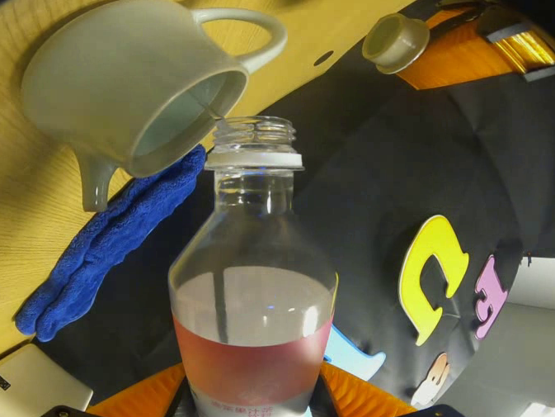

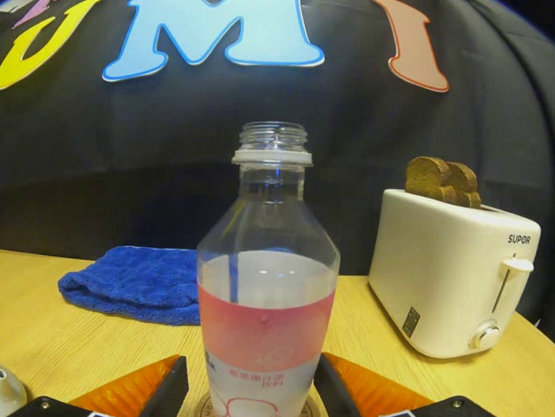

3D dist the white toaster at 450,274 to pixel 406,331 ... 89 mm
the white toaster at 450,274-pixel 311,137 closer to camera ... the white toaster at 450,274
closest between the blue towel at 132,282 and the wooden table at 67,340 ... the wooden table
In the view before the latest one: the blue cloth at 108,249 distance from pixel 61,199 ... 122 mm
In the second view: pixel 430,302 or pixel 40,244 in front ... pixel 430,302
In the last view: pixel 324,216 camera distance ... 395 mm
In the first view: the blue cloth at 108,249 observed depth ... 275 mm
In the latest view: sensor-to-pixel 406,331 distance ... 215 mm
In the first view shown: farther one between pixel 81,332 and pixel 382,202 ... pixel 382,202
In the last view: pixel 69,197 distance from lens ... 350 mm
